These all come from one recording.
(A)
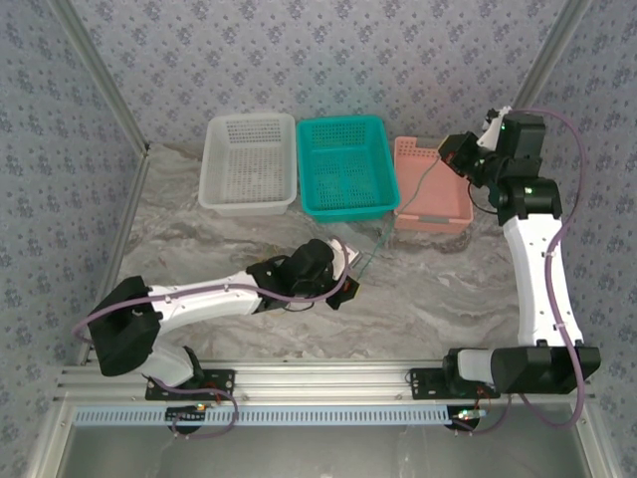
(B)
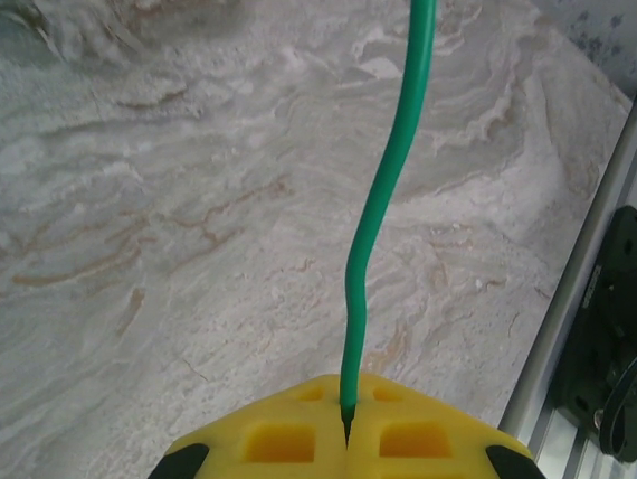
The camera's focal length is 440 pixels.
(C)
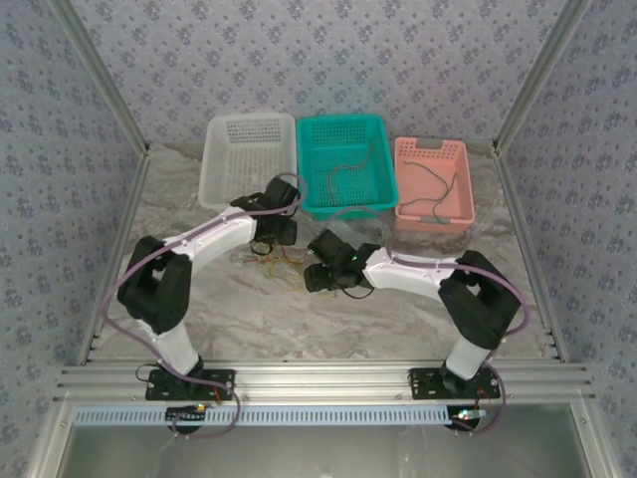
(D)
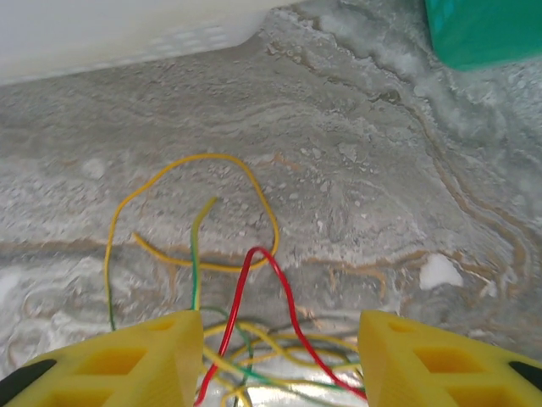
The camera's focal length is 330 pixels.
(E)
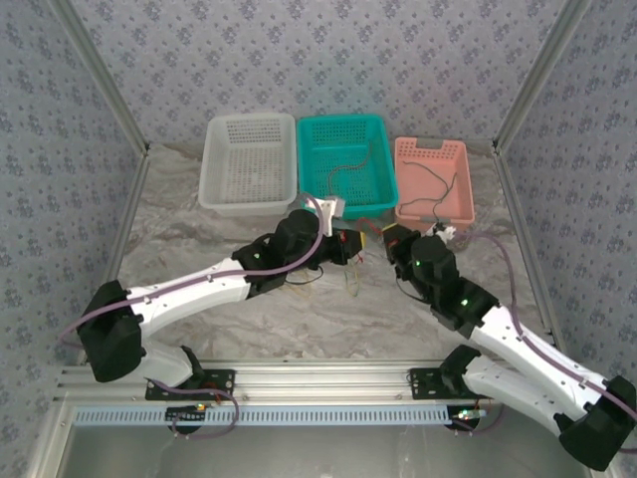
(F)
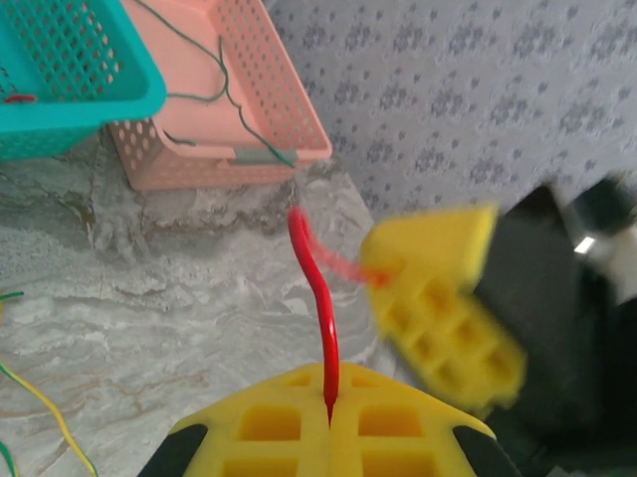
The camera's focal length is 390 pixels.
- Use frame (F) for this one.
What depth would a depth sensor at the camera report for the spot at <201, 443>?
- 5.9 cm
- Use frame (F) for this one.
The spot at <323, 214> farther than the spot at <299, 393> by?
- 44.8 cm
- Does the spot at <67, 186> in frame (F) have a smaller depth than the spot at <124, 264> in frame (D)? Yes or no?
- no
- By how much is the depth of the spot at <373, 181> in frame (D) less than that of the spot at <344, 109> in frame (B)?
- 13.1 cm
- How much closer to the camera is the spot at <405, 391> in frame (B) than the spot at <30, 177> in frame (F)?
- 21.1 cm
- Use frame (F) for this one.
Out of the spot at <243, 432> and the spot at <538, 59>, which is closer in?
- the spot at <243, 432>
